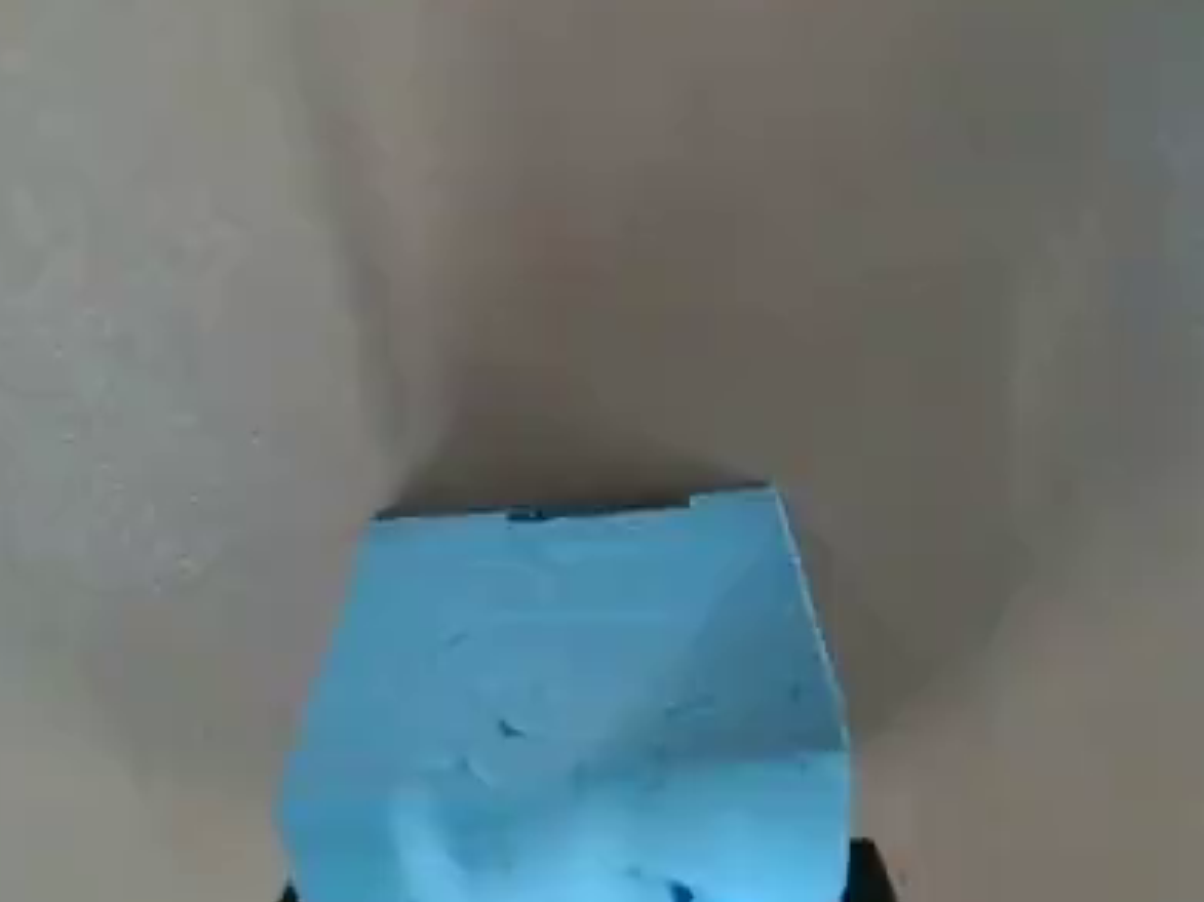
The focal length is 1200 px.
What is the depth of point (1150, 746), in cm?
19.0
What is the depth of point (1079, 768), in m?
0.19
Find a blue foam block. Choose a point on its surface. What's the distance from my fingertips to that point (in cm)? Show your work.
Where the fingertips would meet: at (603, 878), depth: about 15.6 cm
Blue foam block: at (565, 786), depth: about 11.5 cm
Forward = object depth - fingertip depth = 11.5 - 15.6 = -4.1 cm
Right of the fingertips: about -0.1 cm
Down from the fingertips: about -2.3 cm
Straight-line distance = sqrt(forward^2 + right^2 + down^2) = sqrt((-4.1)^2 + (-0.1)^2 + (-2.3)^2) = 4.7 cm
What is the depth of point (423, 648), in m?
0.14
